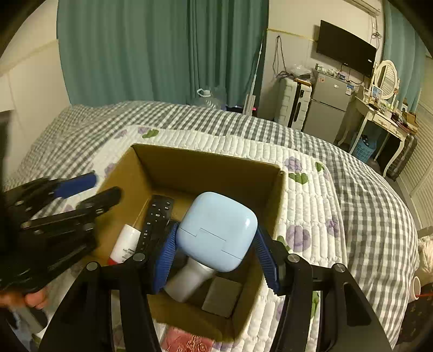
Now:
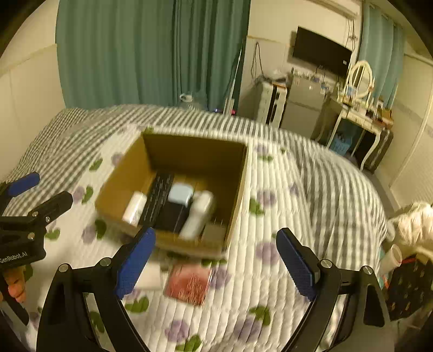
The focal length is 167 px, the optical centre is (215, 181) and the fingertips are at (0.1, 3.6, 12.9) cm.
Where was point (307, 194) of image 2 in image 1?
[348, 235]
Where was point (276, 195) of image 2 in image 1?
[311, 234]
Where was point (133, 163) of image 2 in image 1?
[124, 182]
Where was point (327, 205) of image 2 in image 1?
[370, 253]
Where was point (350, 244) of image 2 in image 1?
[384, 306]
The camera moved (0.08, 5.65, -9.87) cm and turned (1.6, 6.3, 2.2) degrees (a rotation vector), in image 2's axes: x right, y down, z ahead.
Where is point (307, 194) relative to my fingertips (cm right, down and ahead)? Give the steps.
Same point in image 1: (348, 235)
Lens distortion: too large to triangulate
Depth by eye: about 31.5 cm
Right of the camera: about 19.4 cm
Down from the camera: about 2.6 cm
From the fingertips = (right, down, depth) - fingertips = (19.4, 2.6, 31.5) - (0.1, 3.6, 12.9) = (19.3, -1.0, 18.6) cm
Is that point where the fingertips would close? no
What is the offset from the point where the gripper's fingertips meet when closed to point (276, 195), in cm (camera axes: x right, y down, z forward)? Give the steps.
Same point in image 1: (311, 234)
Lens distortion: too large to triangulate
Depth by eye: about 34.0 cm
Right of the camera: about 13.0 cm
Down from the camera: about 2.9 cm
From the fingertips = (right, down, depth) - fingertips = (13.0, 2.9, 34.0) - (0.1, 3.6, 12.9) = (12.9, -0.7, 21.1) cm
Is that point where the fingertips would close? no
